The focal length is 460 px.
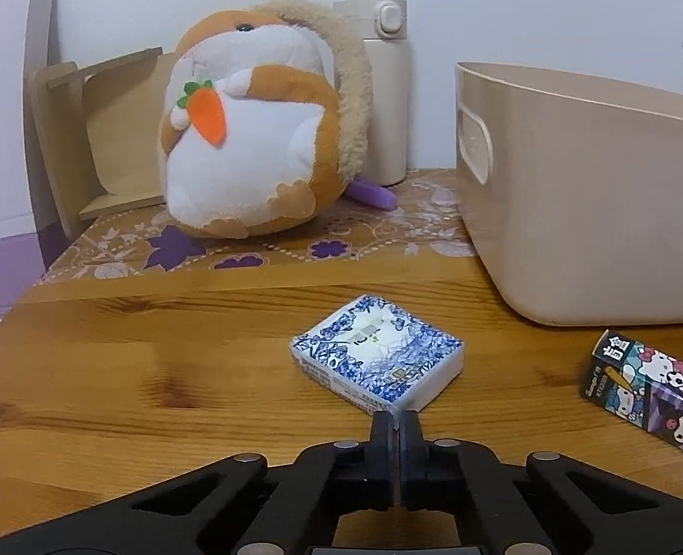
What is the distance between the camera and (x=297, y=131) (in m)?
0.27

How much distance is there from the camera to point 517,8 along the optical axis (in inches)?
14.63

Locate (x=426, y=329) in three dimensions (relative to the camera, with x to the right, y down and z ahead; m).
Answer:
(0.036, 0.022, 0.193)

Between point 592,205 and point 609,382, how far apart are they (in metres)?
0.07

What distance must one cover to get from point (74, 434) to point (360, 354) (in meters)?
0.14

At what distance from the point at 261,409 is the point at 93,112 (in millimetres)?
380

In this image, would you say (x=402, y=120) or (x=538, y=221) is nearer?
(x=538, y=221)

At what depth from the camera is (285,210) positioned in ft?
0.95

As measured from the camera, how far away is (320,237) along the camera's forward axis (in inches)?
12.79

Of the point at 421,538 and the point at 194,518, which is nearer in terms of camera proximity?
the point at 194,518

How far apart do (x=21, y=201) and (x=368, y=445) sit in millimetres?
443

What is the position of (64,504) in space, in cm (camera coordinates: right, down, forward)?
(-11.6, 8.7, 14.1)

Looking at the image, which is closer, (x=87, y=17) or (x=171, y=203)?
(x=171, y=203)

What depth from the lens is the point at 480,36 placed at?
39.0 cm

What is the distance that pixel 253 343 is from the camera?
225 millimetres

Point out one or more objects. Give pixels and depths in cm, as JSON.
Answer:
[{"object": "counter", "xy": [92, 390], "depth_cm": 20.0}, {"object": "blue-patterned box", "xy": [377, 349], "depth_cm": 18.8}]

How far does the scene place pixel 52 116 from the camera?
0.36 metres

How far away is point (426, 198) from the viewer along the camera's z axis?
1.252 feet
